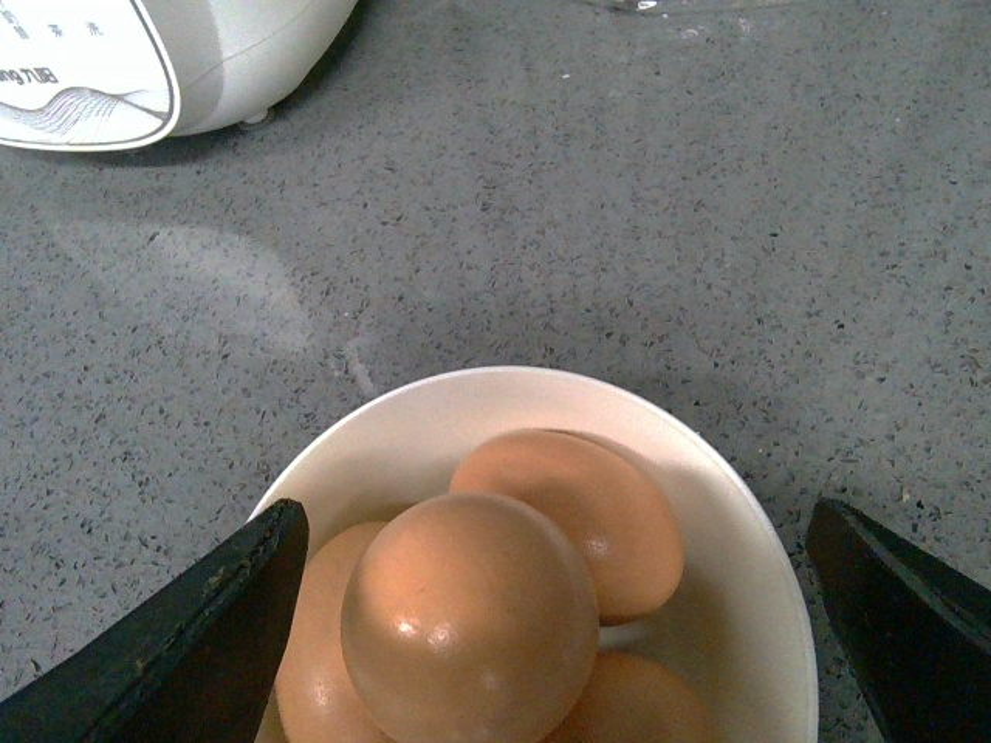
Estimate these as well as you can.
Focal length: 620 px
**Which side of the frame should the arm head for if it wants to avoid the white bowl located at 744,588: left or right?**
Left

**Hooking the white bowl located at 744,588 and towing it rightward across the picture would take it which way, toward the centre or away from the centre?**
Away from the centre

